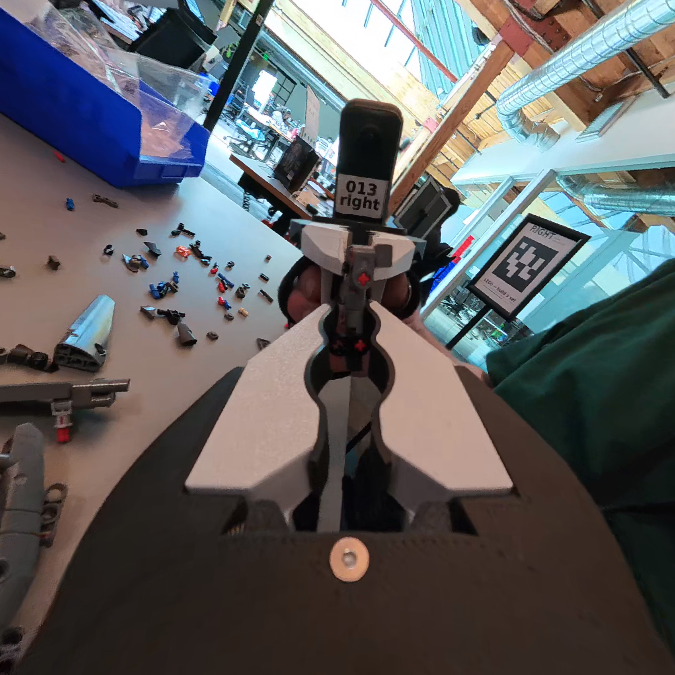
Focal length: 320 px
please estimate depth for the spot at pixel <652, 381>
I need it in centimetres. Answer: 22.1 centimetres from the camera.
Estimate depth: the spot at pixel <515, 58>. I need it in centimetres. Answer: Roughly 329.9 centimetres from the viewpoint.
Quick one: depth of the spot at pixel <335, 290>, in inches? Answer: The camera is 6.7 inches from the spot at pixel <335, 290>.
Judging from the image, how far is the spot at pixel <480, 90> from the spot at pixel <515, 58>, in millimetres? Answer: Around 485 millimetres, point to point.
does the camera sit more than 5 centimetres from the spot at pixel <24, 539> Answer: yes
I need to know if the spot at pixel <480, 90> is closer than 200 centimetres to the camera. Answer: no
